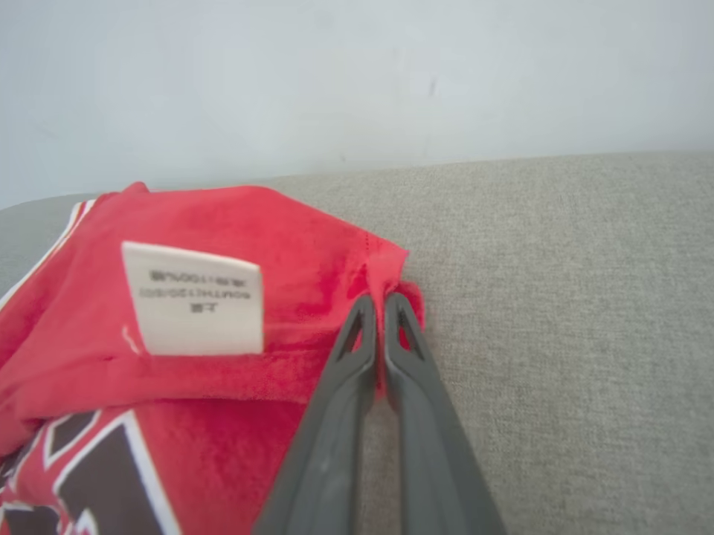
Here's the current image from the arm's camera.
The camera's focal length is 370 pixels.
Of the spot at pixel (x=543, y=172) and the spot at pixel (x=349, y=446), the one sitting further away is the spot at pixel (x=543, y=172).
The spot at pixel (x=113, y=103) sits 47.5 cm from the camera.
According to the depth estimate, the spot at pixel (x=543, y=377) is 12.5 cm from the camera.
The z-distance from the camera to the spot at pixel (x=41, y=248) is 31.2 cm.
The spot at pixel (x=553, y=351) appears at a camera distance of 13.0 cm.
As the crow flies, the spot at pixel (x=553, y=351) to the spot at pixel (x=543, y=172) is 14.2 cm.
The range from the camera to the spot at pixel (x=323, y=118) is 41.0 cm.
